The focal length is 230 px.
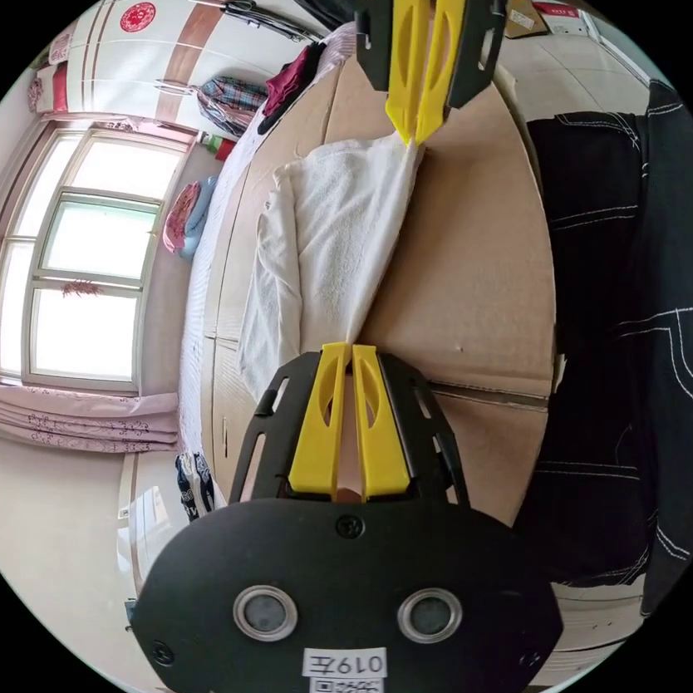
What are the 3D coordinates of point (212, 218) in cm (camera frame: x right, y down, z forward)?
(-99.3, -94.6, 141.0)

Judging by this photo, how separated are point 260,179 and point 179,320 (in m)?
2.298

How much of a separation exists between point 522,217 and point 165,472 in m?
2.969

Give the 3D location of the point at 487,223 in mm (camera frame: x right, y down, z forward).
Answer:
(88, -77, 119)

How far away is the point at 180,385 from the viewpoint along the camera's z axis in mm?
2077

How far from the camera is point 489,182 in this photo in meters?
0.117

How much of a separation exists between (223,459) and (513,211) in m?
0.870

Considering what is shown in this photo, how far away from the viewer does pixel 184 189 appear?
1675 mm

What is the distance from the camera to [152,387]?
206.2 cm

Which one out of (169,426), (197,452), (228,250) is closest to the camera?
(228,250)

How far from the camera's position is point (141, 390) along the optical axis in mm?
1947

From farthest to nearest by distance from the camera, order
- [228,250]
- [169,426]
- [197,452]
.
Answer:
[169,426], [197,452], [228,250]

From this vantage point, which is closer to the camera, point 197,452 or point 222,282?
point 222,282

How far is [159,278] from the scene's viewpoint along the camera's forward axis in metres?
2.017

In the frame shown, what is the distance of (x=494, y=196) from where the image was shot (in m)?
0.116

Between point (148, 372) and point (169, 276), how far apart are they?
1.104 m

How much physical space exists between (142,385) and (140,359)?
11.97 inches

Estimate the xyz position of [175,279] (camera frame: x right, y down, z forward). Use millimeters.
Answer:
(-1902, -744, 2127)

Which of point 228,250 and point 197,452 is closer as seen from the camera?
point 228,250

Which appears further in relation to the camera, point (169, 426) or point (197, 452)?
point (169, 426)

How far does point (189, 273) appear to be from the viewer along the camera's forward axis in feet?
7.241

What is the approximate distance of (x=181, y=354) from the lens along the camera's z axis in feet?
6.966

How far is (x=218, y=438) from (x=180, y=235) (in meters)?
2.041
